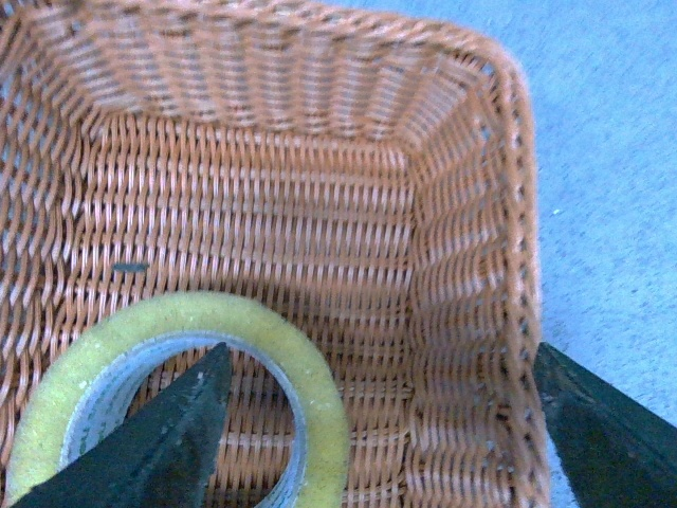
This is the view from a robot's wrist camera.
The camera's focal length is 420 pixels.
Between the spot at (x=589, y=120) and the spot at (x=587, y=465), the one that comes first in depth is the spot at (x=587, y=465).
The spot at (x=107, y=474) appears at a camera distance of 63 millimetres.
The range from the camera to the spot at (x=271, y=66) is 201 millimetres.
Looking through the camera, the spot at (x=629, y=407) is about 76 millimetres away.
The z-distance from the camera to the spot at (x=450, y=250) is 202 millimetres.
